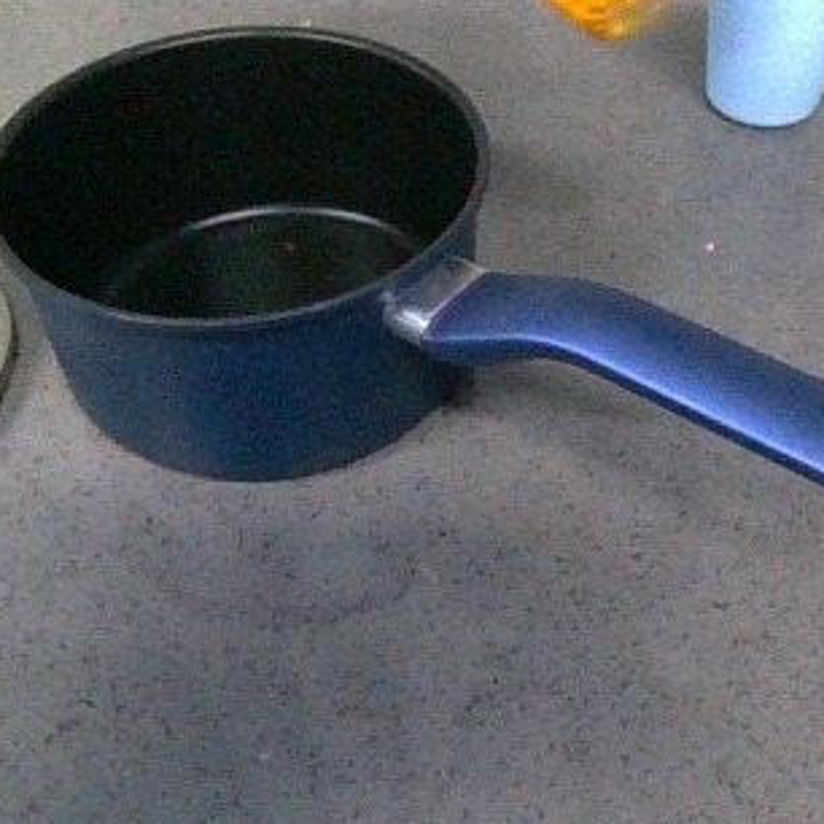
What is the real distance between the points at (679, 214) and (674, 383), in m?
0.22
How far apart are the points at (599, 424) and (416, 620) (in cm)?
11.0
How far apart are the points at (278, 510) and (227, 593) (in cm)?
3.5
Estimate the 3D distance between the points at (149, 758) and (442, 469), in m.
0.14
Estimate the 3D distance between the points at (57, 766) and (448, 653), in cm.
12.2
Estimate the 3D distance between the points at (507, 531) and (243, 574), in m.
0.09
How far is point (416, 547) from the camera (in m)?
0.37
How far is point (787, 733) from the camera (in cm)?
32.7
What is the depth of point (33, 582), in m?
0.35
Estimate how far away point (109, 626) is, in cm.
34.7
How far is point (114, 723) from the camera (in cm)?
32.4
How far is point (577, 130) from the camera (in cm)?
53.3
